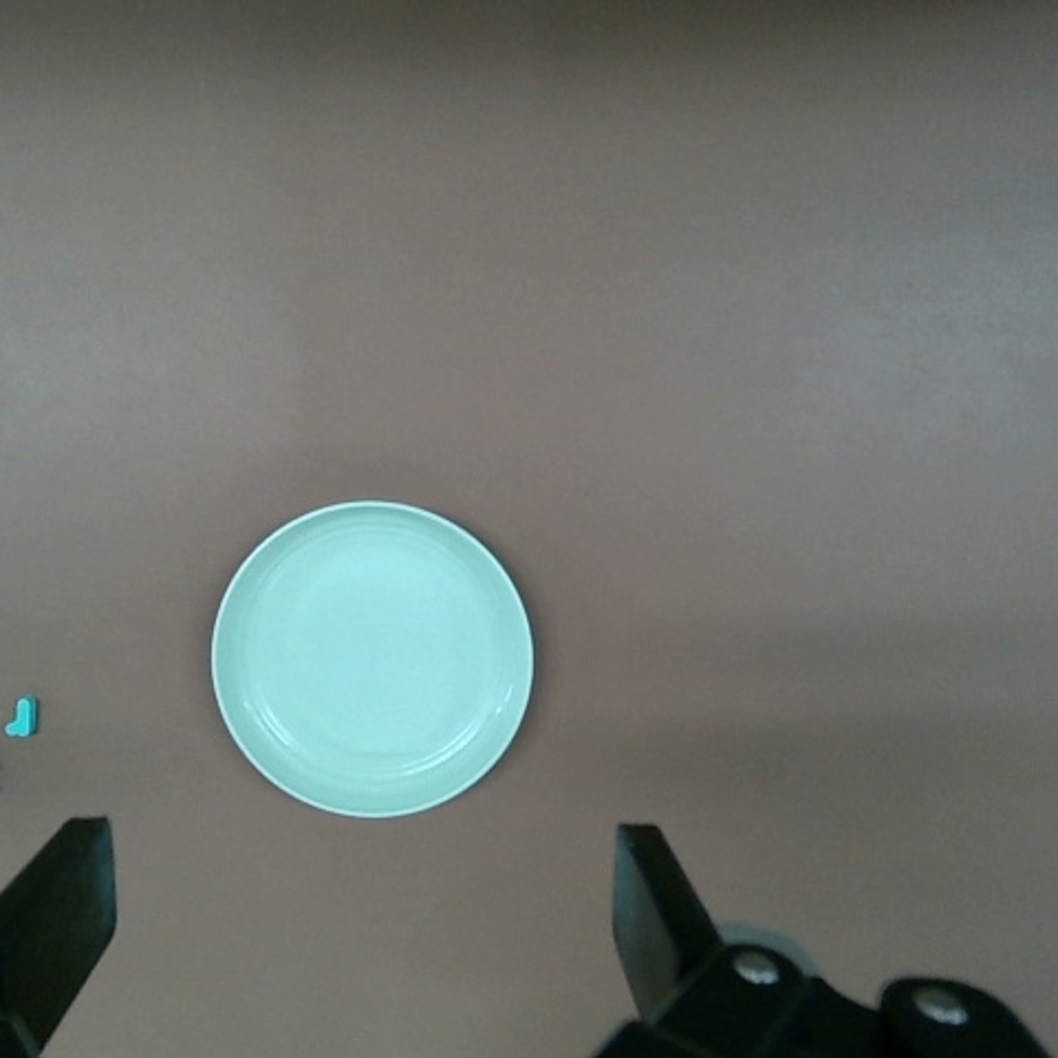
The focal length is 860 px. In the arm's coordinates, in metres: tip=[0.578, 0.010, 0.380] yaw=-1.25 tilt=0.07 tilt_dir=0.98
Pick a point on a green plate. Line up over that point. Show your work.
Green plate: at (371, 638)
Spot straight below the gripper: (431, 589)
Gap right in the image ≈ -0.038 m
Gap up in the image ≈ -0.032 m
Image right, in the arm's axes = (cos(yaw), sin(yaw)) = (cos(-1.25), sin(-1.25)) = (0.315, -0.949)
Image up, in the arm's axes = (-sin(yaw), cos(yaw)) = (0.949, 0.315)
Move = gap right * image right + gap up * image up = -0.038 * (0.315, -0.949) + (-0.032) * (0.949, 0.315) = (-0.042, 0.026) m
Goal = tip + move = (0.578, 0.010) + (-0.042, 0.026) = (0.536, 0.036) m
Length of the move = sqrt((-0.042)^2 + 0.026^2) = 0.049 m
Lined up to begin with (within 0.02 m)? 0.049 >= 0.02, so no
